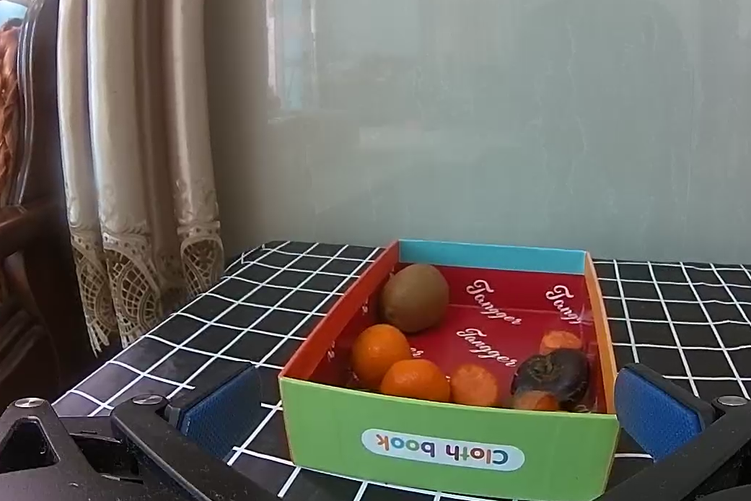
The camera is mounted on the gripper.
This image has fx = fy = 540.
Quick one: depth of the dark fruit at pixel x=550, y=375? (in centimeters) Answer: 31.3 centimeters
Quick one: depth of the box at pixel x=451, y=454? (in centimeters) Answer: 24.2 centimeters
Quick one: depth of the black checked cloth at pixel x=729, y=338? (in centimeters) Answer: 40.3 centimeters
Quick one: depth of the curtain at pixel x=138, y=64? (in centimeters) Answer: 57.1 centimeters
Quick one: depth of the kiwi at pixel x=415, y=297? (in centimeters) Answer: 41.2 centimeters
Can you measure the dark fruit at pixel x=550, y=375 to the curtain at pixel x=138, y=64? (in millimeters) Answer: 591 millimeters
